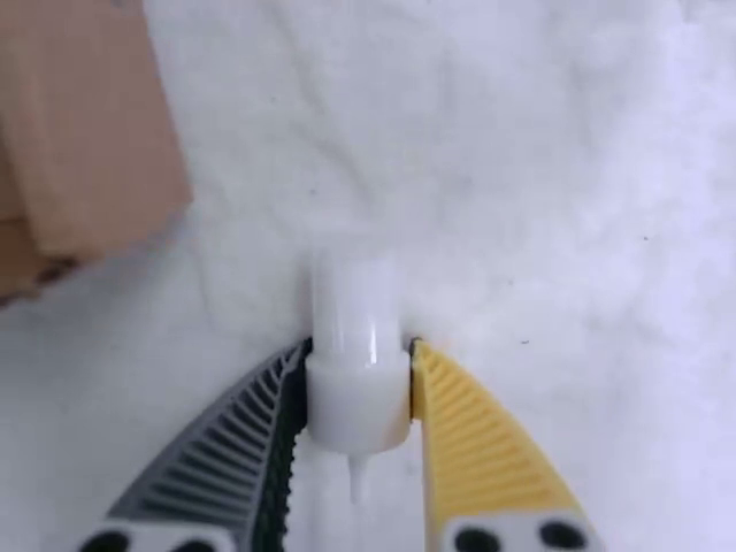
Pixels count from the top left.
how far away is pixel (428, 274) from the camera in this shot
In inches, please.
It's about 5.5 in away.
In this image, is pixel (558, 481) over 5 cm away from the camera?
Yep
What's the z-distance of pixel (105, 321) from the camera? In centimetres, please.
Its depth is about 14.2 cm.
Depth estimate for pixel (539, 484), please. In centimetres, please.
Roughly 8.7 cm from the viewpoint.
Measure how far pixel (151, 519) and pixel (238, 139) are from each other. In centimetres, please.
Just about 8.8 cm.
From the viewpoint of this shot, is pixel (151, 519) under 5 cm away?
Nope
